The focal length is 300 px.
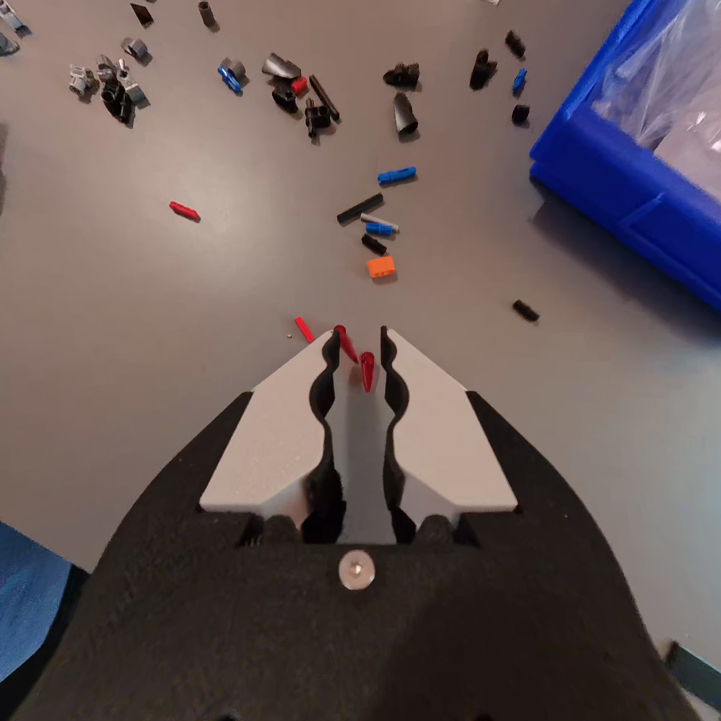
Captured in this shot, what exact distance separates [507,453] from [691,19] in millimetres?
233

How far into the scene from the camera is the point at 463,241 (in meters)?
0.19

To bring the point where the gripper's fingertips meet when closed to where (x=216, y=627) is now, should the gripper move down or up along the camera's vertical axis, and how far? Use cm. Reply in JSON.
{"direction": "down", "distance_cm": 5.3}

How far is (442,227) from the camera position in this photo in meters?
0.19

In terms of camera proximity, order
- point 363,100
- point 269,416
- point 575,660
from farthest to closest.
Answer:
point 363,100, point 269,416, point 575,660

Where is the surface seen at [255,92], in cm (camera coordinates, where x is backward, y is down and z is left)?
(-19.0, -16.8, 6.6)

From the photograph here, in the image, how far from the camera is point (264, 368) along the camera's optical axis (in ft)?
0.56

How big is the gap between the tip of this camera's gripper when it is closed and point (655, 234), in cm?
16.4

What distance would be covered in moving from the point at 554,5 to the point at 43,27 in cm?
33.4

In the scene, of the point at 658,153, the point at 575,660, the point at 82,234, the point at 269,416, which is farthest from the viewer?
the point at 82,234

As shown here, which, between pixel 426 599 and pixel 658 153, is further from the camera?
pixel 658 153

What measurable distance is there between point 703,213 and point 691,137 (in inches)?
1.58

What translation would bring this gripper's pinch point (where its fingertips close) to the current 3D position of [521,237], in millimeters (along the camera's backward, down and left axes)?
(-39, -63, -102)

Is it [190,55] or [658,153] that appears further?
[190,55]

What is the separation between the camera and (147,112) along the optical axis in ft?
0.60

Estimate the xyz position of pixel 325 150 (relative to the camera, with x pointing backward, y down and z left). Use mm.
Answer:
(-189, -131, 22)

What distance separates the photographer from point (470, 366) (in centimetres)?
18.1

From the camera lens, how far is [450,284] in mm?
185

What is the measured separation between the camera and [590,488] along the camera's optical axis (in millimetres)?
177

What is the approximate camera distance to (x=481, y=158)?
196mm

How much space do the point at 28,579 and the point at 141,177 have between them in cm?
29.6

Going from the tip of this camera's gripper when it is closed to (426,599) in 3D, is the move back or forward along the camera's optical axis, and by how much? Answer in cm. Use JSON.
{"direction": "back", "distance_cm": 10.6}

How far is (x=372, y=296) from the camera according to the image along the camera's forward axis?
181mm

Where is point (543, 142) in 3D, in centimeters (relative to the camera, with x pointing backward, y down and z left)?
(-15.7, -11.3, -9.5)

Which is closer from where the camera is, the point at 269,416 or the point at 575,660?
the point at 575,660

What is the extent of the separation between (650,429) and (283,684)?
23.5 centimetres

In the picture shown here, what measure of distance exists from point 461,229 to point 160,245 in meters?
0.18
